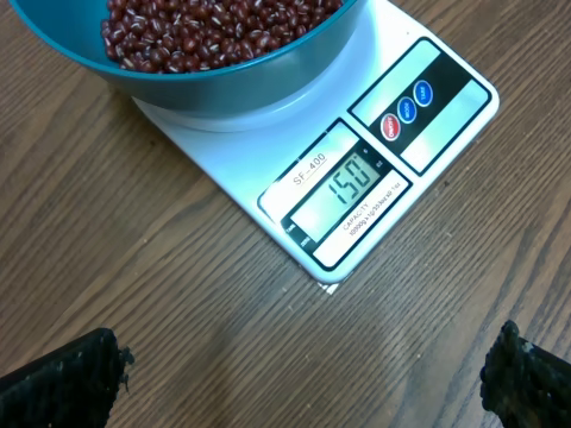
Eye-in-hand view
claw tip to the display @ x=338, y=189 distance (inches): 5
